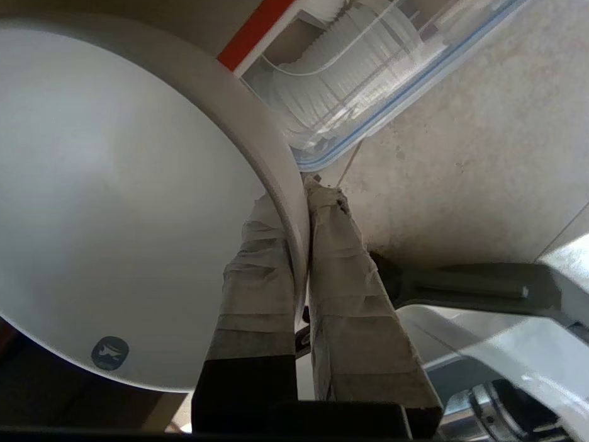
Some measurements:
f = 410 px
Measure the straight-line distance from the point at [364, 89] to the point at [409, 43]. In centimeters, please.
4.9
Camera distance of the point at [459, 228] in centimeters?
69.6
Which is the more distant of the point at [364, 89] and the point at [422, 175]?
point at [422, 175]
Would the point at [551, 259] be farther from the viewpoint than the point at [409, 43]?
yes
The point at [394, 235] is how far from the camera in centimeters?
73.5
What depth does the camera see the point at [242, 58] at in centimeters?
17.3
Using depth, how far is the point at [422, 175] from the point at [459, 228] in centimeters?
11.0
